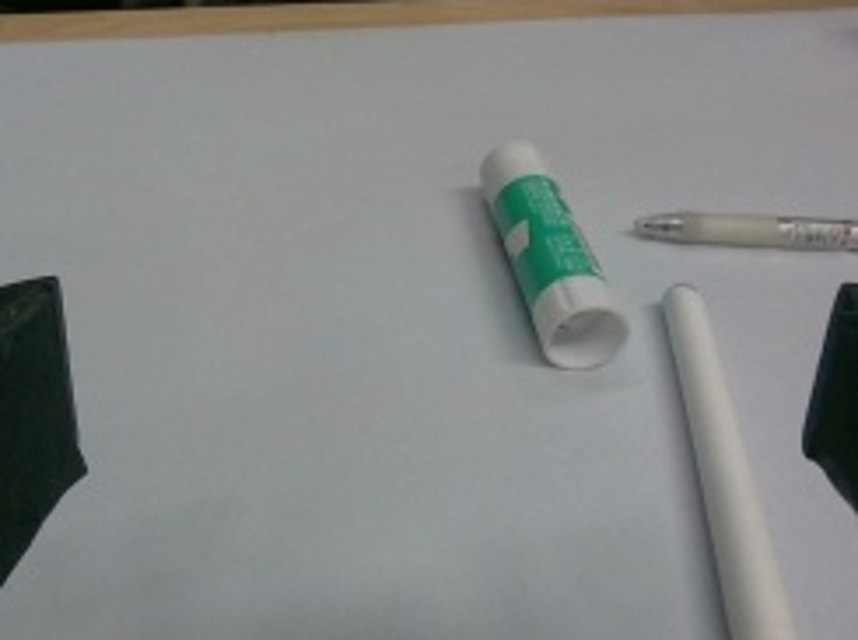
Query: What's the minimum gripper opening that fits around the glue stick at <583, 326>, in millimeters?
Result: The glue stick at <583, 326> is approximately 25 mm in width.
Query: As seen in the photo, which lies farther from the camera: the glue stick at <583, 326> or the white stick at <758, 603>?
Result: Given the glue stick at <583, 326> and the white stick at <758, 603>, the farther one from the lens is the glue stick.
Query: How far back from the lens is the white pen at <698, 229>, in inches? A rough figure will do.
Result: Measured from the camera, the white pen at <698, 229> is 11 in away.
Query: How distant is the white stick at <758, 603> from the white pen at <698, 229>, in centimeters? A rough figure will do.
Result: Straight-line distance, the white pen at <698, 229> to the white stick at <758, 603>: 15 cm.
